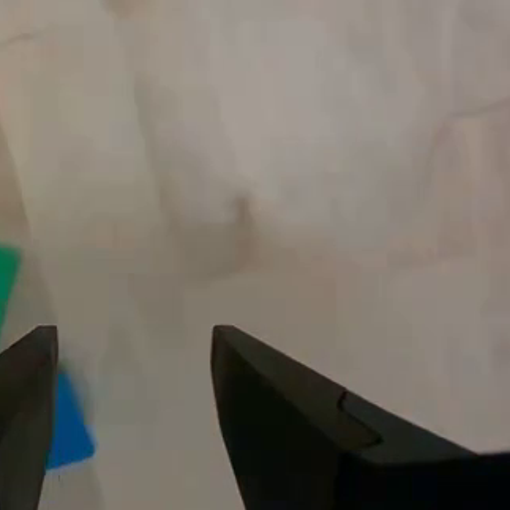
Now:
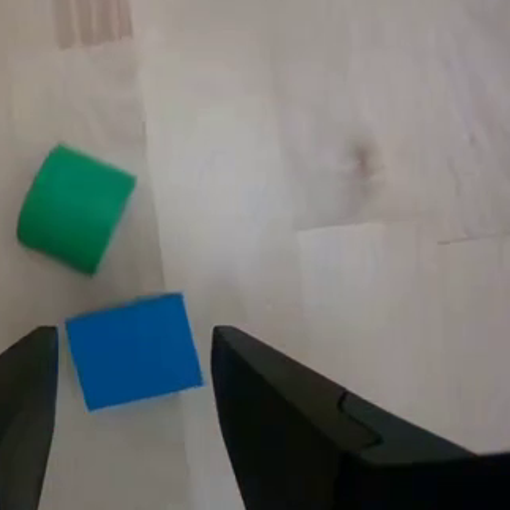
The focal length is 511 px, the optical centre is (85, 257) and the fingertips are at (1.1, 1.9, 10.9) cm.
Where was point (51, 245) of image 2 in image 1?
out of view
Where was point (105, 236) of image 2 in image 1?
out of view
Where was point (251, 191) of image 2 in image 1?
[134, 252]
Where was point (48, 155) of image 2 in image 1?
out of view
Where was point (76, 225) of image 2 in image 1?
out of view
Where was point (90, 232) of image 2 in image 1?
out of view
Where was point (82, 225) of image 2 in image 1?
out of view
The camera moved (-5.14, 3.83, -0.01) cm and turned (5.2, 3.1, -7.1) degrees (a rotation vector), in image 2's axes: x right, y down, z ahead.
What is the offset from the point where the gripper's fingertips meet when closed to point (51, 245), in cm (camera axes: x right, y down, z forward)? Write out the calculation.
Same point in image 1: out of view, so can't triangulate
Depth ≈ 16.9 cm
Right of the camera = (x − centre x) × depth ÷ focal length = (51 − 85) × 16.9 ÷ 511 = -1.1 cm
Down from the camera = (y − centre y) × depth ÷ focal length = (245 − 257) × 16.9 ÷ 511 = -0.4 cm
From the fingertips = (right, down, depth) − fingertips = (-1.1, -0.4, 16.9) − (1.1, 1.9, 10.9) = (-2.2, -2.3, 6.0) cm
Between the fingers? no
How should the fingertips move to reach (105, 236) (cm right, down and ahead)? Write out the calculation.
Same point in image 1: out of view, so can't triangulate
Depth ≈ 16.4 cm
Right of the camera = (x − centre x) × depth ÷ focal length = (105 − 85) × 16.4 ÷ 511 = 0.6 cm
Down from the camera = (y − centre y) × depth ÷ focal length = (236 − 257) × 16.4 ÷ 511 = -0.7 cm
From the fingertips = (right, down, depth) − fingertips = (0.6, -0.7, 16.4) − (1.1, 1.9, 10.9) = (-0.5, -2.6, 5.5) cm
Between the fingers? no
